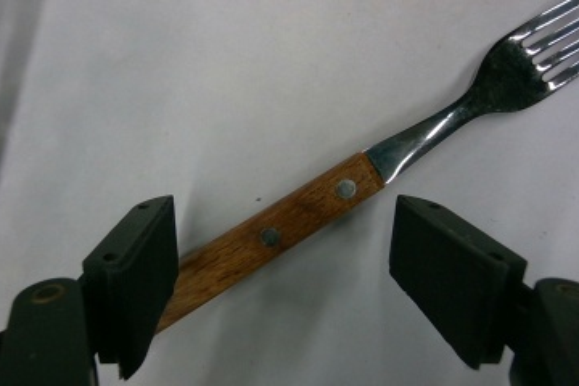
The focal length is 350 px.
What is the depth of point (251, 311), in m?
0.116
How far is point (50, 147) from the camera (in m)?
0.115
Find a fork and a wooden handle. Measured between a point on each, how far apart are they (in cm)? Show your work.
Fork: pixel (512, 84), depth: about 11.0 cm
Wooden handle: pixel (277, 229), depth: about 10.5 cm
Gap in the image plane: about 8.8 cm
Depth gap = 11.0 - 10.5 = 0.5 cm
Total distance = sqrt(gap in the image plane^2 + depth gap^2) = sqrt(8.8^2 + 0.5^2) = 8.8 cm
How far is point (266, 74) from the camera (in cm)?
11.3
